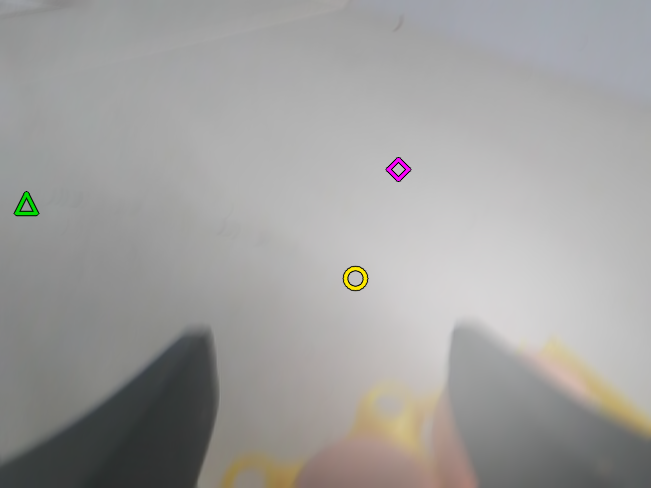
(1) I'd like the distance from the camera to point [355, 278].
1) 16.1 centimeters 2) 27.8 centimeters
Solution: 2
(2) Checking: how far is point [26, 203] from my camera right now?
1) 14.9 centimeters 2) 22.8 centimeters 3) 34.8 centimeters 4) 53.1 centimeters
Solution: 3
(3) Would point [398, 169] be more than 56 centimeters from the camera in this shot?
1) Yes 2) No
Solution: 2
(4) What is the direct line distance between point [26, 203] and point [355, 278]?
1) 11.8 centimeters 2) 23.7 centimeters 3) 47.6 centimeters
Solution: 2
